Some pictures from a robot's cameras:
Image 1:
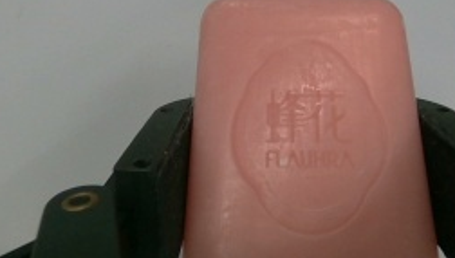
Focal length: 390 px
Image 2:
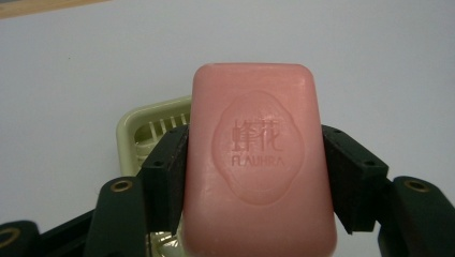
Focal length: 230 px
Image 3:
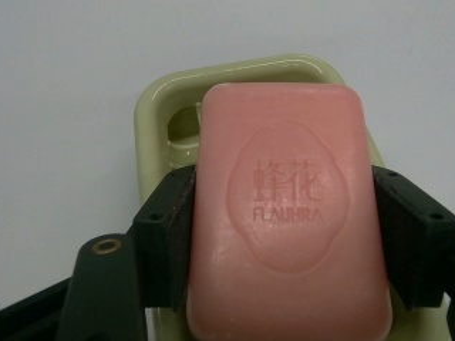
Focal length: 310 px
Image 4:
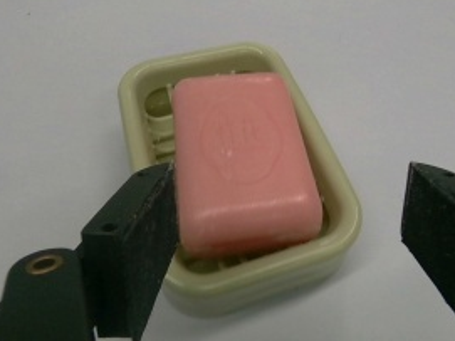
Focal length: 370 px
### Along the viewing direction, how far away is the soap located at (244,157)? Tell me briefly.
Roughly 14.8 cm.

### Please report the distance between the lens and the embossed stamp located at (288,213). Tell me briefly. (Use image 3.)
Estimated at 7.2 cm.

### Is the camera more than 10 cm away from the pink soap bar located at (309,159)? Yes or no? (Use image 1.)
no

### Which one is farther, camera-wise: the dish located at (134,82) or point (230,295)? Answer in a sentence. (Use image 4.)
The dish located at (134,82) is further away.

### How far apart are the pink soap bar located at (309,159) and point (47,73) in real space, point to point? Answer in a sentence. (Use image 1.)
That's roughly 16.1 cm.

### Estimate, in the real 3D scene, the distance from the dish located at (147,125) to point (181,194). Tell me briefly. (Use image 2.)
Straight line: 12.7 cm.

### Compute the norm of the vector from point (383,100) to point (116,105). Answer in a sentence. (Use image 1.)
It's about 13.7 cm.

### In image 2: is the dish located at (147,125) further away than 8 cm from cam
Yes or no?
yes

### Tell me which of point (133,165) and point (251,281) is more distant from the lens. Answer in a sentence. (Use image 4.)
Point (133,165) lies farther out.

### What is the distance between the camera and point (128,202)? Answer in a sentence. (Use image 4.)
It's roughly 8.1 cm from the lens.

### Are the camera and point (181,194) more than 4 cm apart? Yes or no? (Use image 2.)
yes

